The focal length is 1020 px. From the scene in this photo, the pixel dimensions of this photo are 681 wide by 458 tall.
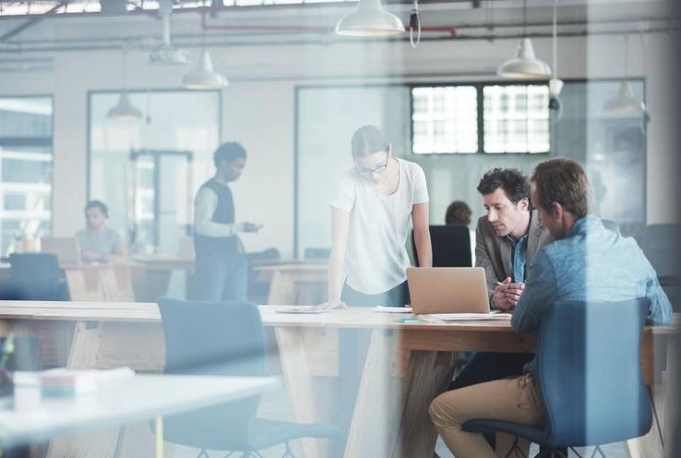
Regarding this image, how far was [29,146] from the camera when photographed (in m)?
13.2

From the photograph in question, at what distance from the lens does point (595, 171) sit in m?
11.2

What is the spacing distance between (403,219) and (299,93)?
8177 millimetres

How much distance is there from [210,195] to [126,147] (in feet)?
21.8

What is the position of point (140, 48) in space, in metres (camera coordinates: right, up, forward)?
(-2.34, 2.11, 12.00)

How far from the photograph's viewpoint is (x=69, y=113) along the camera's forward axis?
42.1ft

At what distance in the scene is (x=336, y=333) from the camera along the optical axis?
3.77 m

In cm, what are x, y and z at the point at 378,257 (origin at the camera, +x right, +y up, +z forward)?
(16, -12, 427)

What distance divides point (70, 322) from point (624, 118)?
27.8 ft

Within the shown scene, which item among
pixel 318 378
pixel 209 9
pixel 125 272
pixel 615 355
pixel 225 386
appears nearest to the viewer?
pixel 225 386

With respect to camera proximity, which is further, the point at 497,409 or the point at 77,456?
the point at 77,456

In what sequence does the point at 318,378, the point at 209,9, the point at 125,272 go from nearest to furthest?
the point at 318,378 < the point at 125,272 < the point at 209,9

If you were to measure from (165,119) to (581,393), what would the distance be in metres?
10.1

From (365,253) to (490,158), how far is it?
7666 millimetres

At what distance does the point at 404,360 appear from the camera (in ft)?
11.7

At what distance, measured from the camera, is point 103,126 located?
1271 cm

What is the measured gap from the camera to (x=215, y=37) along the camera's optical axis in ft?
39.9

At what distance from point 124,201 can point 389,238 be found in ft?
29.0

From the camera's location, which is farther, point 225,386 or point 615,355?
point 615,355

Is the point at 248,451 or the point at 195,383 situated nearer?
the point at 195,383

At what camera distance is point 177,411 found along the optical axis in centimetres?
204

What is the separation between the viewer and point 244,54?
40.1ft

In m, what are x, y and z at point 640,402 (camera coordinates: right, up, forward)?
(0.93, -0.54, 3.17)
